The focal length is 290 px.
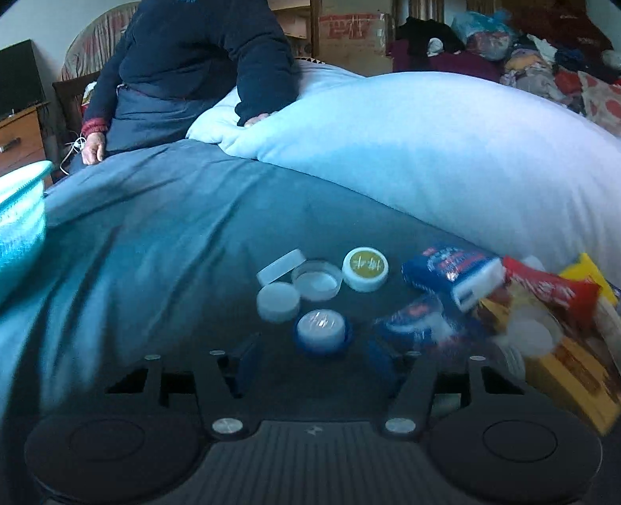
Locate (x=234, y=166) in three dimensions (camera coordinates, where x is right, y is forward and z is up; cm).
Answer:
(-13.6, 50.1, 15.5)

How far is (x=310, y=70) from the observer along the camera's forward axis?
734mm

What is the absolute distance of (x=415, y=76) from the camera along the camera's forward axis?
1.165 ft

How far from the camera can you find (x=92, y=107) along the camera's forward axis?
0.644m

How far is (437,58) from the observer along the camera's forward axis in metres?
1.134

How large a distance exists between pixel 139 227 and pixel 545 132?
19.49 inches

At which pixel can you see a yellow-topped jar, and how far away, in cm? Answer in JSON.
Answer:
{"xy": [366, 267], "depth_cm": 24.7}

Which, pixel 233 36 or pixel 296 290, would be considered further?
pixel 233 36

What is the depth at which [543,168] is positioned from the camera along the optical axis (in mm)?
223

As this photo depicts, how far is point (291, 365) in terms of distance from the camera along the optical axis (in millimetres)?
181

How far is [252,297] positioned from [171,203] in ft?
0.805

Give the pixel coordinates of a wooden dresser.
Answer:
(16, 144)

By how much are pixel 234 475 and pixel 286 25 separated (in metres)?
6.267

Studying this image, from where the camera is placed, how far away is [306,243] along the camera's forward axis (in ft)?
0.973

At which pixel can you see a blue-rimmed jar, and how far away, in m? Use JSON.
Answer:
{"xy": [322, 330], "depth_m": 0.186}

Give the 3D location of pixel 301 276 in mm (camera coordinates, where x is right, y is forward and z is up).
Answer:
(-7, 248, -20)

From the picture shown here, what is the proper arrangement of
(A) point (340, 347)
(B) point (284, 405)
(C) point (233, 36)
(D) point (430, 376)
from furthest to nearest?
(C) point (233, 36) > (A) point (340, 347) > (B) point (284, 405) > (D) point (430, 376)

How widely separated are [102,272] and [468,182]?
397 millimetres

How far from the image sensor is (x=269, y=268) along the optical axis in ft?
0.780

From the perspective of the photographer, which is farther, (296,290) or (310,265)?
(310,265)
